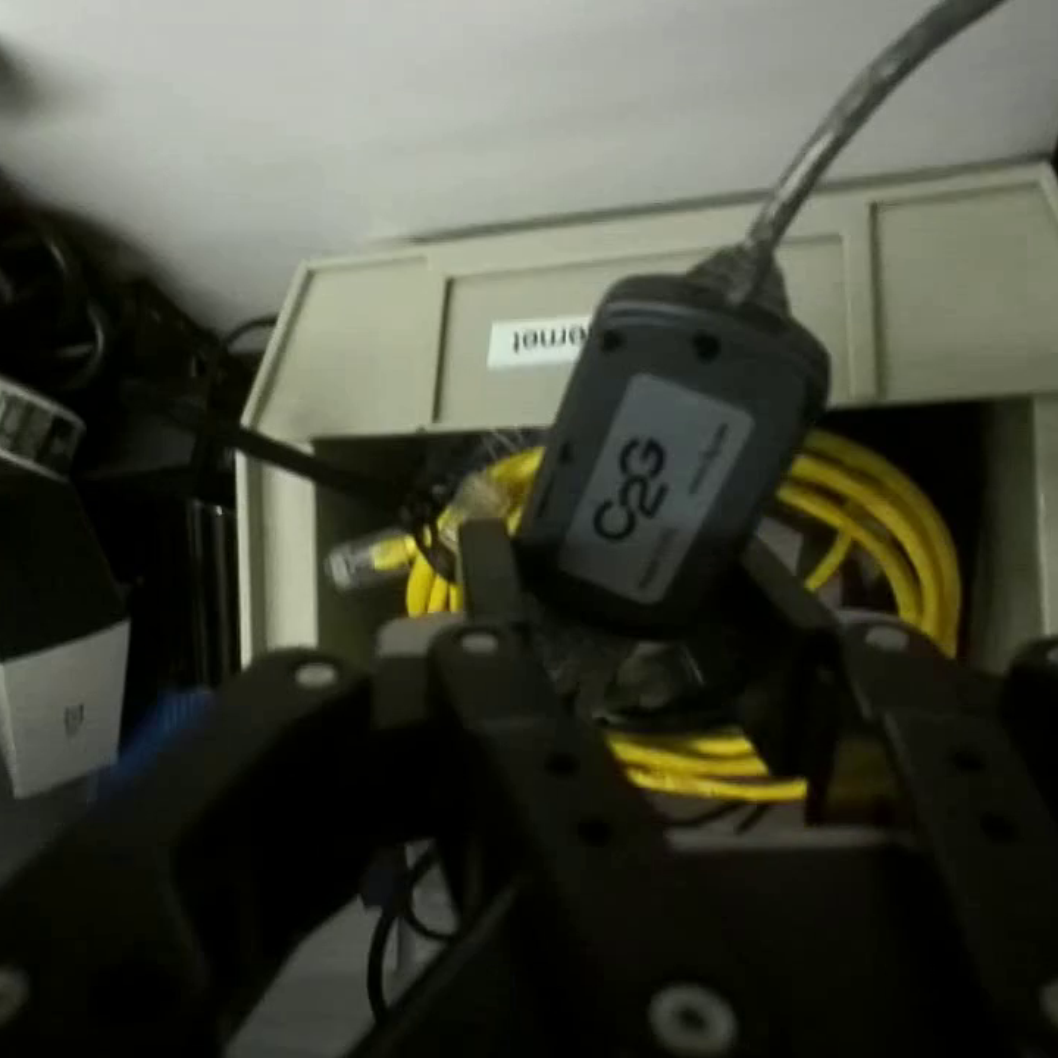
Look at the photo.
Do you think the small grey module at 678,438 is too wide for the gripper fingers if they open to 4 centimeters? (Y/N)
N
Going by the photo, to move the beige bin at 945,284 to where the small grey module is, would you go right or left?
left
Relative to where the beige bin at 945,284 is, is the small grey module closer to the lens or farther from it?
closer
